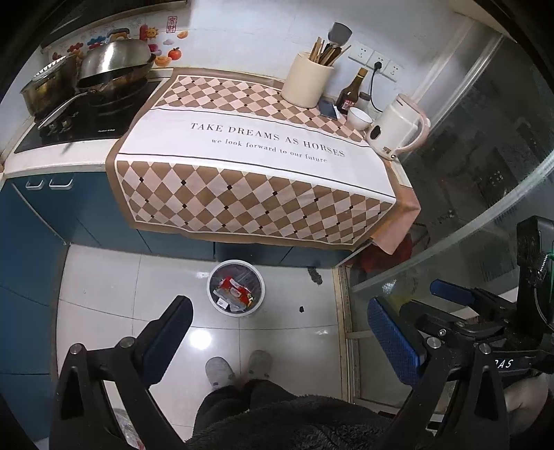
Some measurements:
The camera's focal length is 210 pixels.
**Question:** Which is at less depth: the utensil holder at (306, 83) or the checked cloth at (256, 163)?
[A] the utensil holder
[B] the checked cloth
**Answer:** B

**Question:** Would you say the spot at (157, 140) is behind the spot at (415, 132), depth-wise, from the camera's view?
[A] No
[B] Yes
**Answer:** A

**Question:** the depth at the spot at (371, 75)?
[A] 0.689 metres
[B] 0.456 metres
[C] 0.301 metres
[D] 1.042 metres
**Answer:** A

**Question:** i need the depth for the spot at (229, 195)
[A] 0.963 metres
[B] 0.314 metres
[C] 1.684 metres
[D] 0.550 metres
**Answer:** D

**Question:** Which lies at the greater depth: the spot at (356, 203) or the spot at (241, 148)?
[A] the spot at (356, 203)
[B] the spot at (241, 148)
**Answer:** A

**Question:** How far would I have to move to get from the checked cloth at (256, 163) to the utensil holder at (306, 83) in a straight line?
[A] 0.201 metres
[B] 0.095 metres
[C] 0.426 metres
**Answer:** C

**Question:** Given 0.4 metres, is the spot at (219, 120) nearer the camera than that?
[A] No
[B] Yes
**Answer:** A

